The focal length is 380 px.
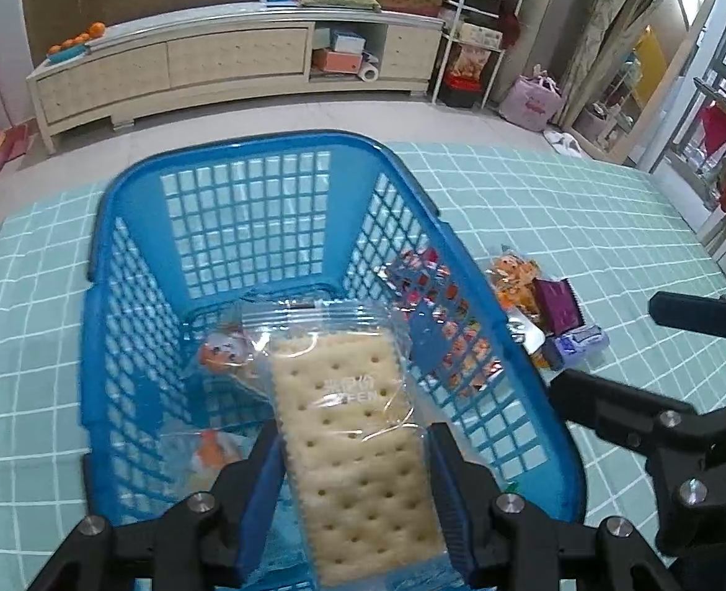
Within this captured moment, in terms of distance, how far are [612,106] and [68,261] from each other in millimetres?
2996

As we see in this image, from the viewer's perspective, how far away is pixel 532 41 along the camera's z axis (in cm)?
141.6

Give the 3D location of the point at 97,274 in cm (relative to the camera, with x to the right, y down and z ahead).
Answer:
(-12.1, -1.2, 14.4)

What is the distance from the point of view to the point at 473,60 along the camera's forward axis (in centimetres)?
147.6

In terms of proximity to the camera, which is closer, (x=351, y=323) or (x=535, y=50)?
(x=351, y=323)

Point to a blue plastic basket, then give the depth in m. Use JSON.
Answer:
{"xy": [230, 206], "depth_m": 0.236}

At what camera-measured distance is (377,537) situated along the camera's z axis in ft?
0.321

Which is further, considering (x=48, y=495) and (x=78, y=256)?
(x=78, y=256)

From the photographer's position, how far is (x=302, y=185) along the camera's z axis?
0.246 metres

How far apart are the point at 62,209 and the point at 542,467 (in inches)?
19.59

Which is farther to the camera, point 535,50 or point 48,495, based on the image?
point 535,50

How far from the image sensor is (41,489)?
17.0 cm

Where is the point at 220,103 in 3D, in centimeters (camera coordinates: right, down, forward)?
(-58.4, -81.8, 137.6)

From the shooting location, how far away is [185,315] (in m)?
0.275

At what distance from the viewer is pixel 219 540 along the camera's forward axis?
63 millimetres

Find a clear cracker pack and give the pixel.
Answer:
(354, 423)

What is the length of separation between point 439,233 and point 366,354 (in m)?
0.091

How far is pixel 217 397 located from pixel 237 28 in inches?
55.11

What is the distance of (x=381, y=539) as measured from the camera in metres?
0.098
